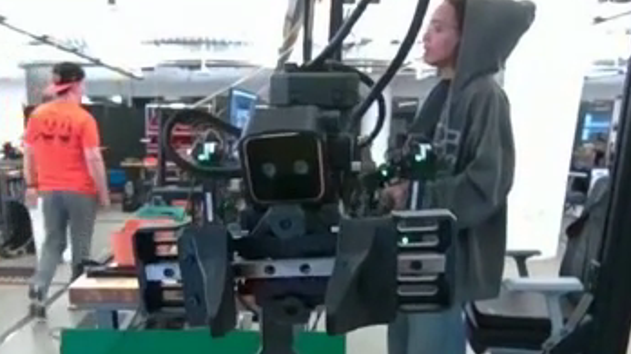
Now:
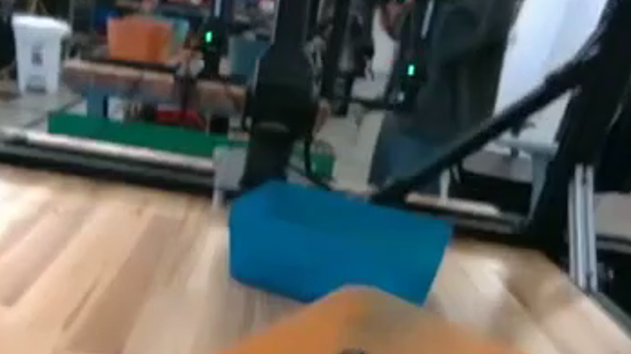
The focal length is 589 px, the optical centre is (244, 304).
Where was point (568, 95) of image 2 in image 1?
out of view
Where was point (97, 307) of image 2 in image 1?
out of view
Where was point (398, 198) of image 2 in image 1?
out of view
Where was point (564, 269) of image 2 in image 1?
out of view
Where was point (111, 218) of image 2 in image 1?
out of view
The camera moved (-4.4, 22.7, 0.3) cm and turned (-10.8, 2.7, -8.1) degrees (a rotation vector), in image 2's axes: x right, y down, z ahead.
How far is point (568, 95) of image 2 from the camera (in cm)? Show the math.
Same point in image 1: out of view, so can't triangulate
Depth by eye: about 67.2 cm
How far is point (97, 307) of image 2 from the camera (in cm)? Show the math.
Same point in image 1: out of view, so can't triangulate
Depth by eye: about 46.0 cm
